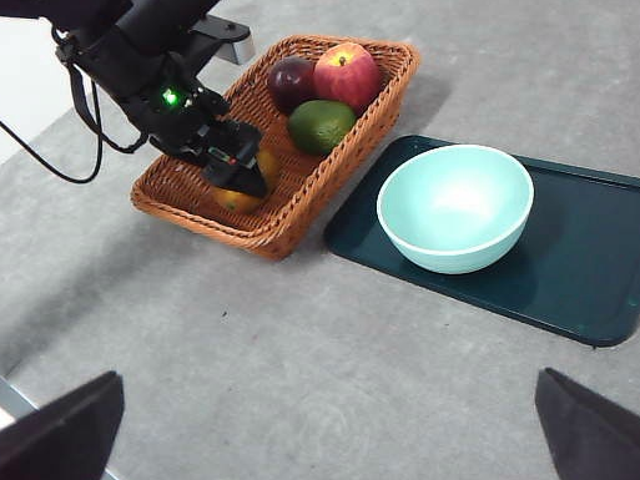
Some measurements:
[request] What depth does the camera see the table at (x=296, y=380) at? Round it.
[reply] about 44 cm
